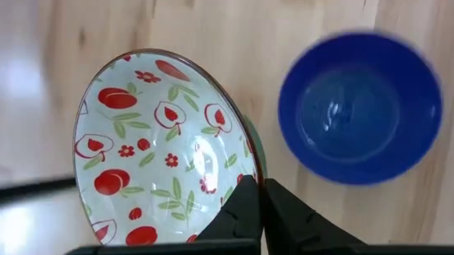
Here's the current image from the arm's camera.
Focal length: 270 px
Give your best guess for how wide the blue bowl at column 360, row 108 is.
12.8 cm.
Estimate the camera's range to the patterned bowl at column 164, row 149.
16.4 cm.
